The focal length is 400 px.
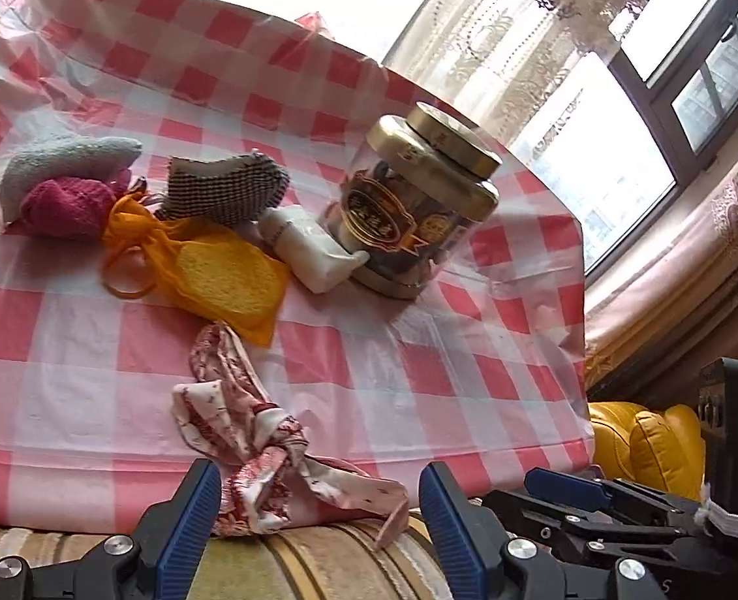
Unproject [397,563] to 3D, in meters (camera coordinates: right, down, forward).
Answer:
(0.018, 0.128, 0.168)

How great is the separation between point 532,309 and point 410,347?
278 mm

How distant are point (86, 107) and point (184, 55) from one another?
0.168m

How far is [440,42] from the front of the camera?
62.6 centimetres

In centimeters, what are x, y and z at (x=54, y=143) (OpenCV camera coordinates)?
(-23.2, -13.4, 22.3)

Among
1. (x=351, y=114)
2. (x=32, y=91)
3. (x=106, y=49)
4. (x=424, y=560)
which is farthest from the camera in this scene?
(x=351, y=114)

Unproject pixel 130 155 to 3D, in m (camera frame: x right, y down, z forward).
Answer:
(-0.185, -0.125, 0.269)

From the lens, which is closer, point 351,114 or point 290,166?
point 290,166

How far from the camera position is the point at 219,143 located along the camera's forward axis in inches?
18.10

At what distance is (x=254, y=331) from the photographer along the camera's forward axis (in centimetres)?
26.1

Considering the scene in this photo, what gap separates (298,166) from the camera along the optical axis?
1.711ft

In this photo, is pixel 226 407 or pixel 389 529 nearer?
pixel 389 529

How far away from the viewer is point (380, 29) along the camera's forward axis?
2.025 feet

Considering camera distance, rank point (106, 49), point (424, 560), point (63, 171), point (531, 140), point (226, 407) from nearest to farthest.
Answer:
point (424, 560), point (226, 407), point (63, 171), point (106, 49), point (531, 140)

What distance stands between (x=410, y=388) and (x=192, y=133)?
0.401m

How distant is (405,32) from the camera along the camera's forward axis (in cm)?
62.4

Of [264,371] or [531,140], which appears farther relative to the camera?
[531,140]

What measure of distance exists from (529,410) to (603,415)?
0.608 metres

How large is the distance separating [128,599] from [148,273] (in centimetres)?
25.0

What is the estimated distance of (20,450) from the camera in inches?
5.25

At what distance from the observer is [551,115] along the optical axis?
752 mm

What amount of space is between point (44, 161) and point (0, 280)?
0.310 feet

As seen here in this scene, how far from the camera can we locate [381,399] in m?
0.300
